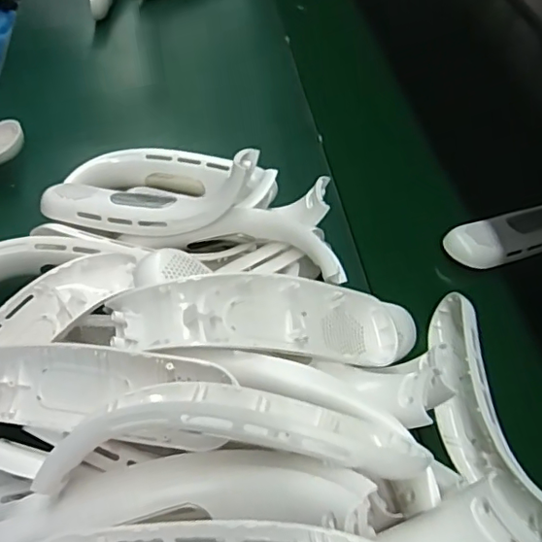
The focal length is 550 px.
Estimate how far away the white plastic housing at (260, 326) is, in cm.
36.0
